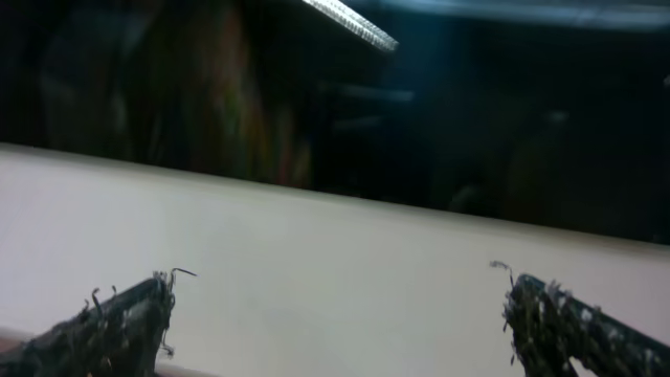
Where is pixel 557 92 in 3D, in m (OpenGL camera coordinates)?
(0.389, 0.162, -0.580)

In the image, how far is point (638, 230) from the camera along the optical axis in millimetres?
605

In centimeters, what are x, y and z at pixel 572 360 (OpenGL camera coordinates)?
(5.0, -3.6, -7.0)

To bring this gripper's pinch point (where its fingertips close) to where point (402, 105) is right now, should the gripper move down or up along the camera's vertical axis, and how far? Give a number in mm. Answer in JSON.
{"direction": "up", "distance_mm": 184}

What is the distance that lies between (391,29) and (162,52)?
1.417 ft

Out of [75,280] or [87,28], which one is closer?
[87,28]

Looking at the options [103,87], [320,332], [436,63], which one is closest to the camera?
[436,63]

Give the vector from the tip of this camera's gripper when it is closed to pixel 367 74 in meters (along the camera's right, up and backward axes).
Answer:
(0.066, 0.236, -0.518)

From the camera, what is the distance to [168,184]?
2.302 ft

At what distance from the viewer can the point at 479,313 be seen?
61.5cm

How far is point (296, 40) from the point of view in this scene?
0.60 meters

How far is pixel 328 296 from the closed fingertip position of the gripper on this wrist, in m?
0.58

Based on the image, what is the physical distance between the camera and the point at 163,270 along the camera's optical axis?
681 millimetres

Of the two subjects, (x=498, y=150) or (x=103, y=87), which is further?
(x=103, y=87)

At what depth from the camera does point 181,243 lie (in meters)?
0.68

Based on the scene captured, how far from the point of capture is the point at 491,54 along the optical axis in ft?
1.88

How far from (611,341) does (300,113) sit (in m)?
0.62

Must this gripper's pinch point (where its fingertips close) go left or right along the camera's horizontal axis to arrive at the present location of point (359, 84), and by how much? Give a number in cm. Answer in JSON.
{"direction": "right", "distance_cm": 5.1}

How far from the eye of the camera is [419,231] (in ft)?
2.10

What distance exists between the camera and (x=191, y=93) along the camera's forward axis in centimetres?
66.6

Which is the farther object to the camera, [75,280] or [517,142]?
[75,280]

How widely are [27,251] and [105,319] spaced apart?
886 mm

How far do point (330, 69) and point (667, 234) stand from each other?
66.7 centimetres

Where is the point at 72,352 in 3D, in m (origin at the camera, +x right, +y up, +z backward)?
(-0.047, -0.030, -0.061)

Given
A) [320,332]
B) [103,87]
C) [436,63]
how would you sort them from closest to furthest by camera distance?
1. [436,63]
2. [320,332]
3. [103,87]

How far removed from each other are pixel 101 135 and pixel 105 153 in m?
0.04

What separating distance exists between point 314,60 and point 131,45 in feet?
1.19
